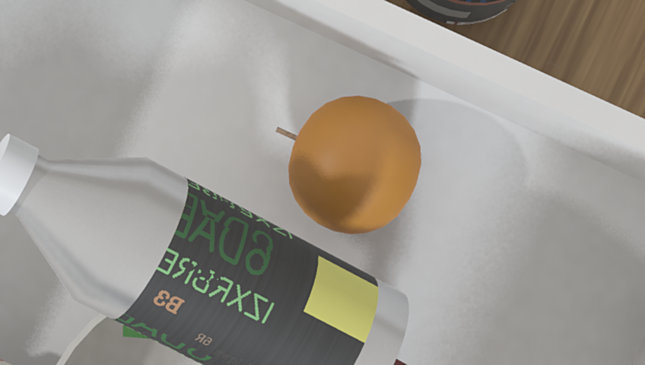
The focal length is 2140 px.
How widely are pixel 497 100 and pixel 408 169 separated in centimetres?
5.8

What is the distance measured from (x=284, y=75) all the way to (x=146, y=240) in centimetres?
20.1

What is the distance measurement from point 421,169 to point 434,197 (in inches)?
0.58

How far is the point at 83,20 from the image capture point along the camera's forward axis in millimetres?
1017

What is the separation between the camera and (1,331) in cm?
101.6

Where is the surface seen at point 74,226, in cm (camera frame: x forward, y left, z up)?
(83.8, 9.7, -1.7)

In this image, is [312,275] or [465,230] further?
[465,230]

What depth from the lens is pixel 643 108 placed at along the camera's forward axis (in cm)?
101.9

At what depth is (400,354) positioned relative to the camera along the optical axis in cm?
101.6

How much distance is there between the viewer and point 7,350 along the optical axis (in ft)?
3.332

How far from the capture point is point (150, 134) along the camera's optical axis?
1016mm

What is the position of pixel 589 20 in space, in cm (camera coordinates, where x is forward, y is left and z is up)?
(102.0, -12.7, 7.7)

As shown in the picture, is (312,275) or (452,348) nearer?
(312,275)

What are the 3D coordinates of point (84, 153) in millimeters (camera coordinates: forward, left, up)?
(1016, 113, 14)

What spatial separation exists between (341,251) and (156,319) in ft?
0.603

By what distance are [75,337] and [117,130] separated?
10.0 centimetres

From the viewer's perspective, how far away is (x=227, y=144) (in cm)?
101.6

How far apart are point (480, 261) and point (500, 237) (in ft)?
0.049

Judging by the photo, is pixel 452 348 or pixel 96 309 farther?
pixel 452 348

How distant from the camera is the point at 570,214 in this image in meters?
1.016

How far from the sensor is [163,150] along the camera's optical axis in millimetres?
1016
